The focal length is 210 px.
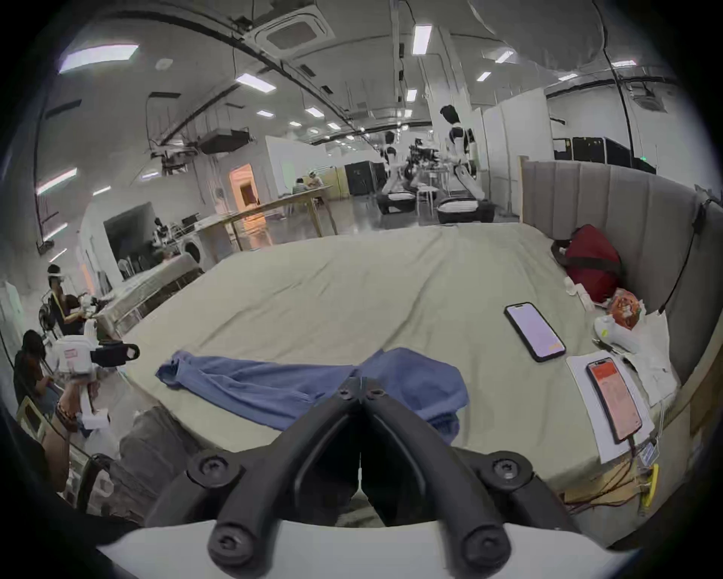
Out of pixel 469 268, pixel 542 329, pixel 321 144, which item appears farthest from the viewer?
pixel 321 144

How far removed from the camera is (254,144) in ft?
18.513

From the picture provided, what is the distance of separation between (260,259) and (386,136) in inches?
135.83

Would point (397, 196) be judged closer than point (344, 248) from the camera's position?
No

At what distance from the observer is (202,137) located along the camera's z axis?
4250 millimetres

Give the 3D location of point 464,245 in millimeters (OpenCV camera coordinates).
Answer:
(406, -174, 771)

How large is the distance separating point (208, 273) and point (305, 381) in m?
1.297

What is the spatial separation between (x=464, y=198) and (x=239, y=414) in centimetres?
284.4

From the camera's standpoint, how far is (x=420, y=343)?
0.389 meters

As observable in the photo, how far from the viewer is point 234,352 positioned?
446 millimetres

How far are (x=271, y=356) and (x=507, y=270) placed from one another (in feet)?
2.218

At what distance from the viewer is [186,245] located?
7.690 ft

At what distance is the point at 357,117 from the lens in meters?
6.791

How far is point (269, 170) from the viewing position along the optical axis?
6099 mm

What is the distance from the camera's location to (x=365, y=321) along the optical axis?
0.479 metres

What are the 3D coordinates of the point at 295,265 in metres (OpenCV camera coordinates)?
(-0.294, -0.108, 0.909)

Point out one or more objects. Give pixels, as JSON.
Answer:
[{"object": "grey headboard", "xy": [627, 203]}, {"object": "red bag", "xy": [590, 265]}]

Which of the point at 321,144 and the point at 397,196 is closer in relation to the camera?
the point at 397,196
